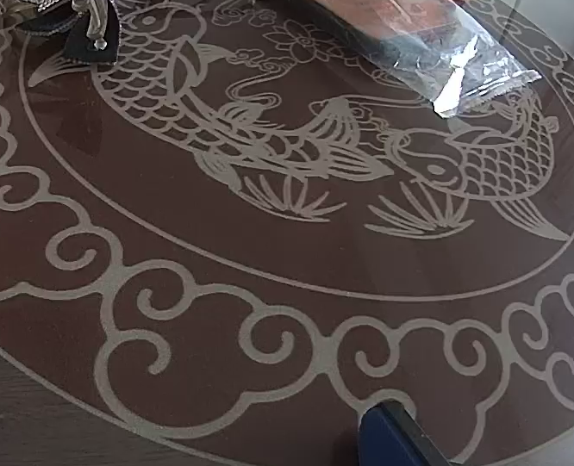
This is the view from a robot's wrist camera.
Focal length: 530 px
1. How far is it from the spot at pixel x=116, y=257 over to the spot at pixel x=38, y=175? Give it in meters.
0.04 m
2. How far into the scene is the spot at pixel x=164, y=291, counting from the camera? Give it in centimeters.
13 cm
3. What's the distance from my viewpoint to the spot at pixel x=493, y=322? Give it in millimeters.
153 mm
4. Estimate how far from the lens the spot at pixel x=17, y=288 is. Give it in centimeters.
12 cm
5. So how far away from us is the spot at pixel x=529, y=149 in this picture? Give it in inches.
8 in
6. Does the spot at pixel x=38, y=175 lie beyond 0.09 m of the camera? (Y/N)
Y
